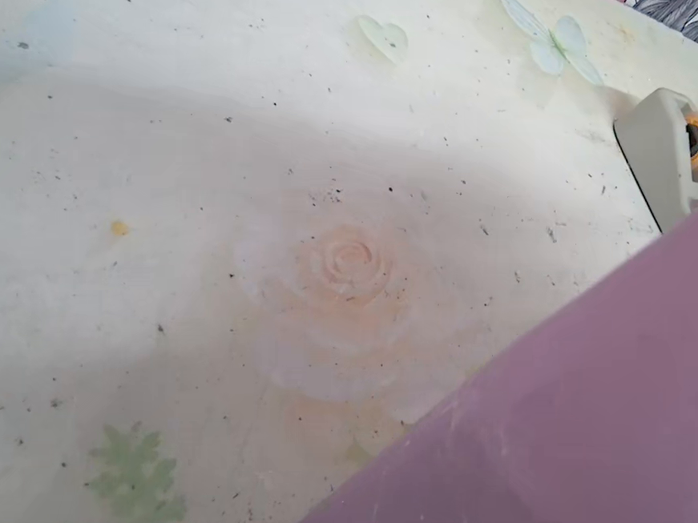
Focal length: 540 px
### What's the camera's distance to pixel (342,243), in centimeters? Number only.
25.7

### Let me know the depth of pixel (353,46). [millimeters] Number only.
325

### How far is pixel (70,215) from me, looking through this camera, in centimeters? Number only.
21.9

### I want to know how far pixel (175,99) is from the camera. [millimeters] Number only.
259

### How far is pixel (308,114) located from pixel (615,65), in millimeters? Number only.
346

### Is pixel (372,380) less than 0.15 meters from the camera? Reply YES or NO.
NO

